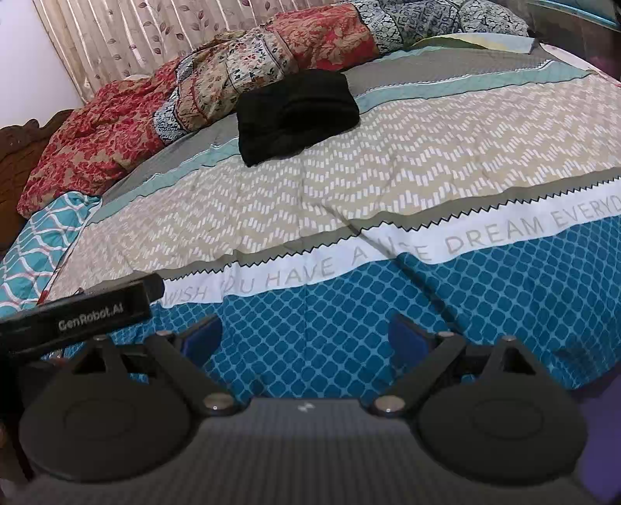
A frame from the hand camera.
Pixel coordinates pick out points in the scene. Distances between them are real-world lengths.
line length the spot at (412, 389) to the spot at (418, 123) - 0.35 m
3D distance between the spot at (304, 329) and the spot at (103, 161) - 0.85 m
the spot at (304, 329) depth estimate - 0.21 m
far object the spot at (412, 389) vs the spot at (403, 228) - the spot at (403, 228)
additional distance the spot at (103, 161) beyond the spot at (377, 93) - 0.26 m
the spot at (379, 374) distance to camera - 0.16 m
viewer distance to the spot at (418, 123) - 0.33 m
